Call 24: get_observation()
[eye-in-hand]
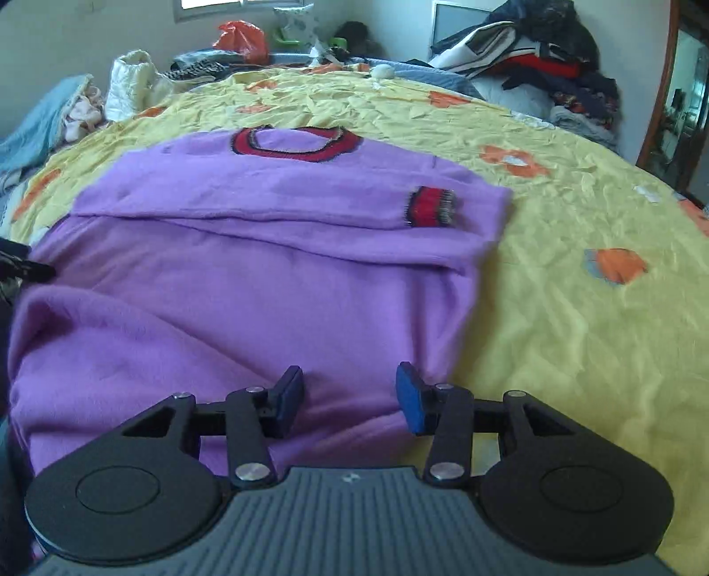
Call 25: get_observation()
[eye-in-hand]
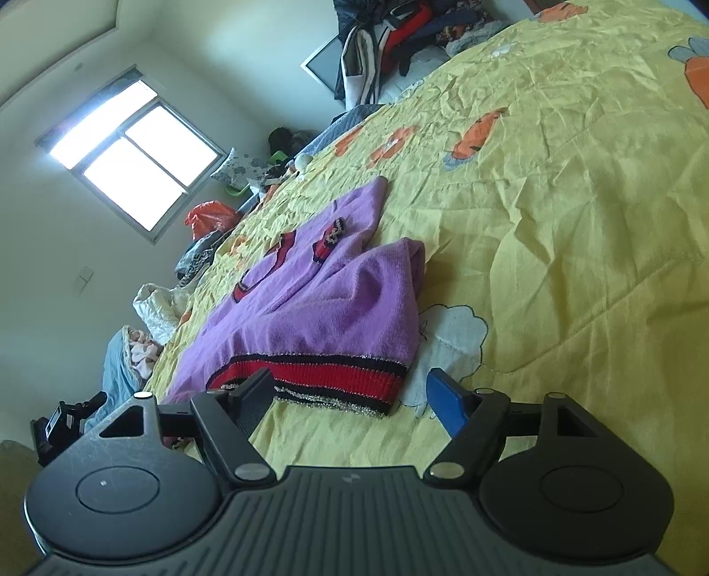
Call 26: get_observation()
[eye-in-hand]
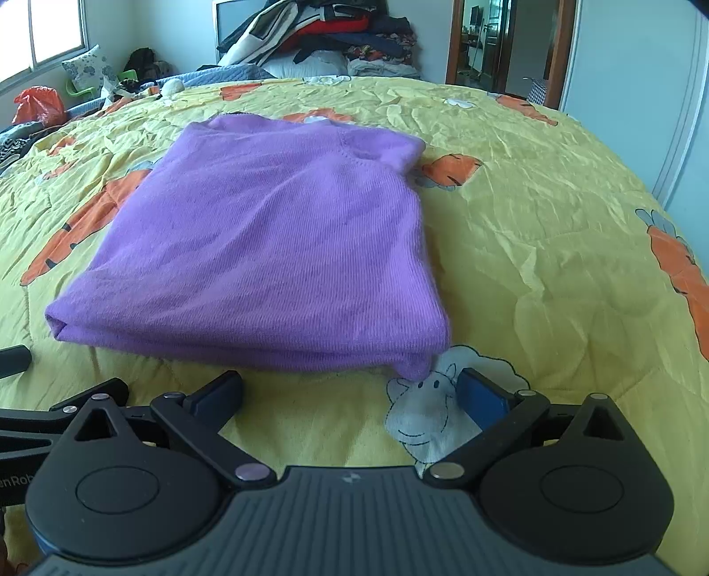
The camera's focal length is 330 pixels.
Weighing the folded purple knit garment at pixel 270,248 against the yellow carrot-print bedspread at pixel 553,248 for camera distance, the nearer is the folded purple knit garment.
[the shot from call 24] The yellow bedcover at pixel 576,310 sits 19.4 centimeters from the camera.
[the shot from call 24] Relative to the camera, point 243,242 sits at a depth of 24.1 centimeters.
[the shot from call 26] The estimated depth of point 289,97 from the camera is 49.3 centimeters.
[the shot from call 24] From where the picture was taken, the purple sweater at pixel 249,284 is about 20.8 centimeters away.
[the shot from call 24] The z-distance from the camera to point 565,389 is 15.3 centimeters.
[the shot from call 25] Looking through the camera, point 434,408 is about 11.4 centimeters away.
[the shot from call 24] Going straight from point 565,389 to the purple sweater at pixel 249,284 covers 20.3 centimeters.
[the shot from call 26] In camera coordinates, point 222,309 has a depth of 14.4 centimeters.
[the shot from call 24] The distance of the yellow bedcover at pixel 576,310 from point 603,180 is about 33.1 centimeters.
